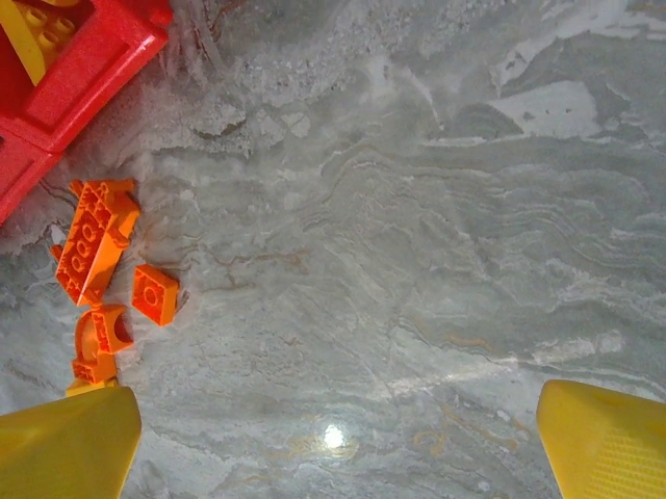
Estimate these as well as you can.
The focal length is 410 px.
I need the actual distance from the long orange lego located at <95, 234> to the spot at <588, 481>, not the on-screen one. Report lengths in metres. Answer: 0.288
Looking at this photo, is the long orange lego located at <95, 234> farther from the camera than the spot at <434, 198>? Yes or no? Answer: yes
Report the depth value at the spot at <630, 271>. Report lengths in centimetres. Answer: 14.5
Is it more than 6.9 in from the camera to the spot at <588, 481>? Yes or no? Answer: no
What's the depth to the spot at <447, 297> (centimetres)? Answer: 18.1
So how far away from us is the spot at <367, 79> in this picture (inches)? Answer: 7.0
